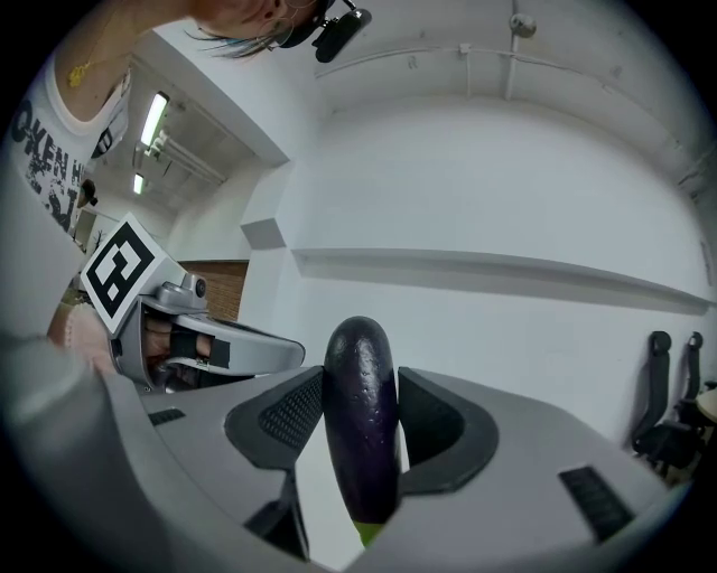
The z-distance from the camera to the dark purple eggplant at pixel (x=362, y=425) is 79 mm.
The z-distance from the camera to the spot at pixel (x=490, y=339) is 719 mm.
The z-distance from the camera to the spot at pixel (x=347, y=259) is 1100 mm.
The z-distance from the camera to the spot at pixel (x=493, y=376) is 672 mm.
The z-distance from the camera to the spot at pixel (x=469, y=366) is 729 mm.
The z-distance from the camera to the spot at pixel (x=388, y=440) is 78 mm.
